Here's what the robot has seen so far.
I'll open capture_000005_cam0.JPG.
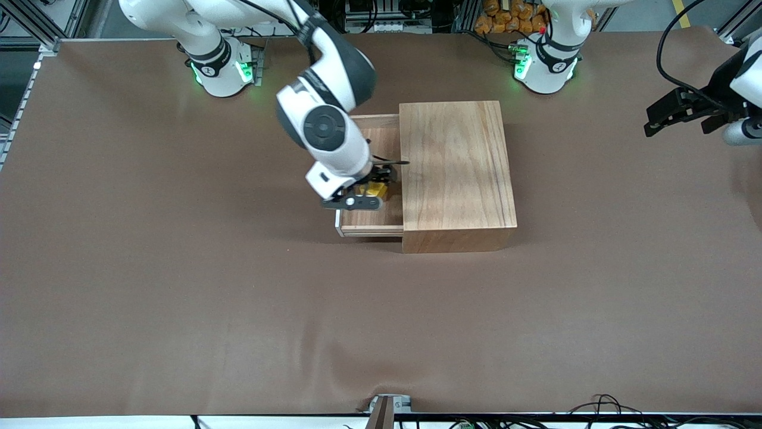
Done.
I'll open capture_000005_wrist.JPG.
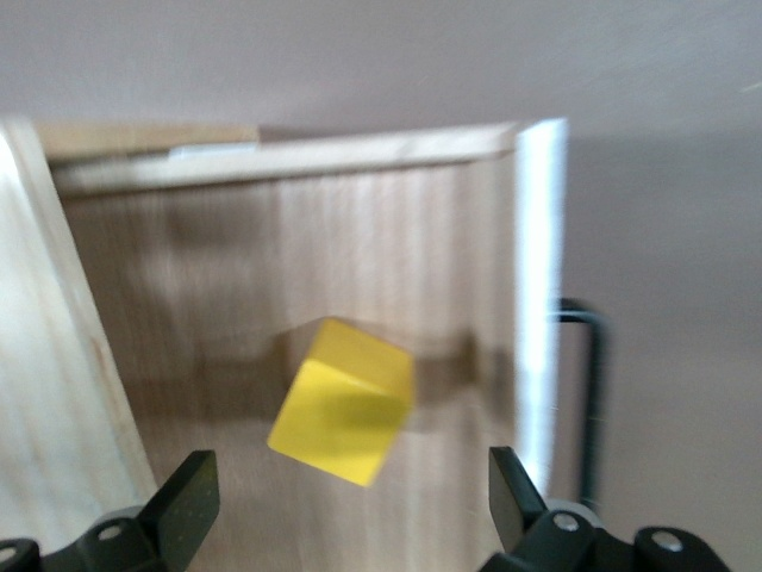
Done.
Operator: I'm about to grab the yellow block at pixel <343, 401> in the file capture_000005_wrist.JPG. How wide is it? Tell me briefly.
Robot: Maybe 4.8 cm.
